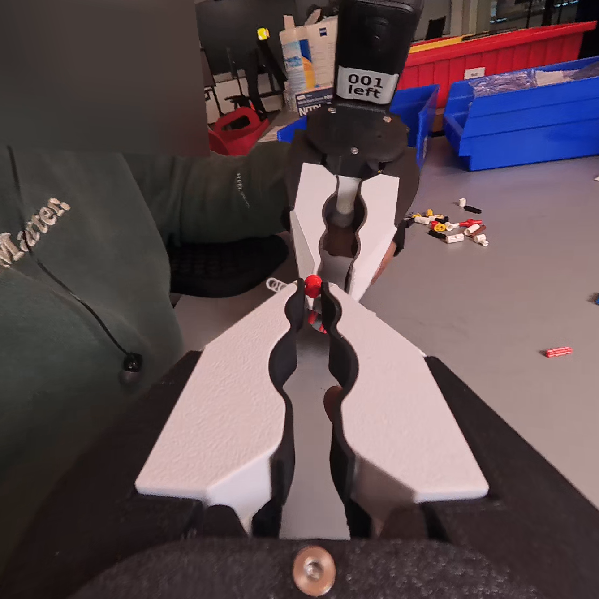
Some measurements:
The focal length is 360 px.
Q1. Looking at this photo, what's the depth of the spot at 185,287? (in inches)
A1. About 15.8 in.

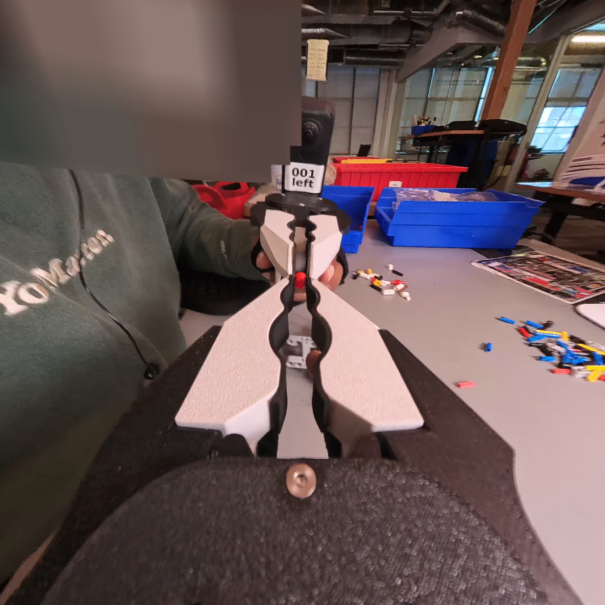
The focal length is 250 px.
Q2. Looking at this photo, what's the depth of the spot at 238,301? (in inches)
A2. About 13.9 in.

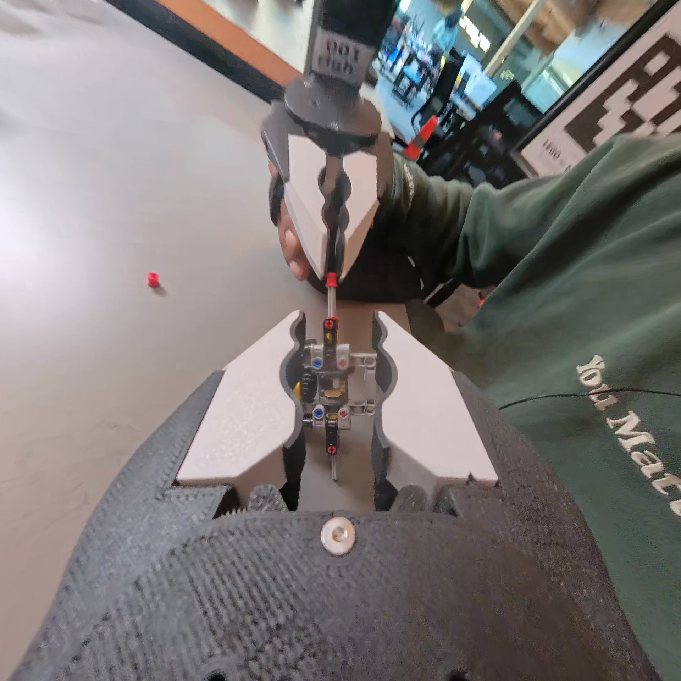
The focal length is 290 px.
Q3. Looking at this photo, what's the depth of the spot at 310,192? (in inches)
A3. About 7.1 in.

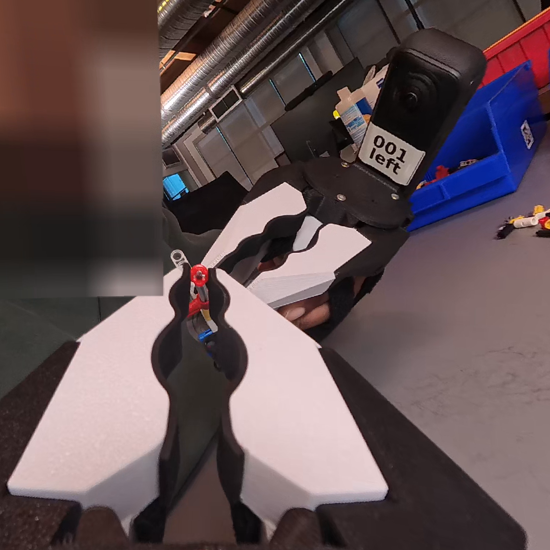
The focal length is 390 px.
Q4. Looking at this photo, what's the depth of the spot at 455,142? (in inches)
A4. About 29.9 in.

